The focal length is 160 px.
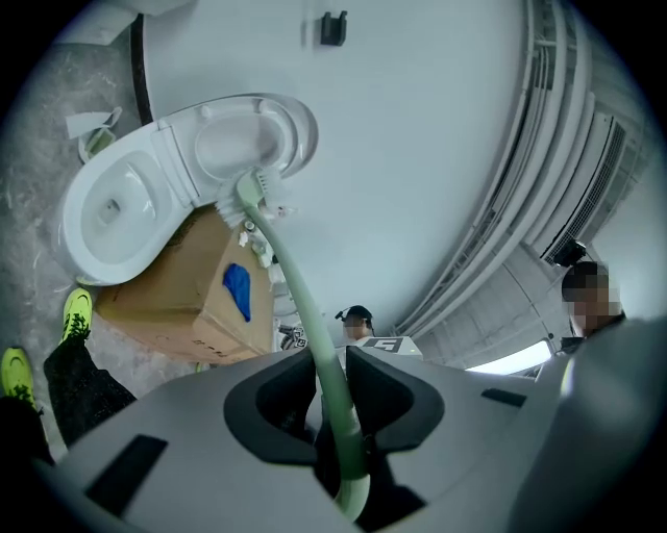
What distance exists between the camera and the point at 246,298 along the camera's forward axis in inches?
22.58

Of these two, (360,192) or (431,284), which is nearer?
(360,192)

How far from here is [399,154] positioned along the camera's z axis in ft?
2.430

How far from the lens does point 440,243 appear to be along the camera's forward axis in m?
1.331

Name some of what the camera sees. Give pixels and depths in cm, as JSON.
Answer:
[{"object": "handle", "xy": [307, 311], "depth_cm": 11.1}]

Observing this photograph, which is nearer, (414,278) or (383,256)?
(383,256)

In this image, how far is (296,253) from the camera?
1.141m

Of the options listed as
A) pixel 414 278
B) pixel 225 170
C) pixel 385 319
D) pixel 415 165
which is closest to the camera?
pixel 225 170

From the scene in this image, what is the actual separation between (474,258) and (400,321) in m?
1.696

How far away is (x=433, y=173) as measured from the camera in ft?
2.759

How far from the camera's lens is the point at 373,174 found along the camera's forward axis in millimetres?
816

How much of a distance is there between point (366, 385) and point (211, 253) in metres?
0.569

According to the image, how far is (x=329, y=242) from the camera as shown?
44.23 inches

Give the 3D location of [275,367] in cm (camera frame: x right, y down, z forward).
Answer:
(-2.9, 5.0, 7.0)

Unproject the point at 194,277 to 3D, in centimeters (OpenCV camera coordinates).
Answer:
(-41.6, 2.4, 38.8)

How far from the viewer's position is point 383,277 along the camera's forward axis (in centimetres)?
154.9

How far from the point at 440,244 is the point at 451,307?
0.950 m

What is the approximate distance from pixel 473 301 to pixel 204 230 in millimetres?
2658
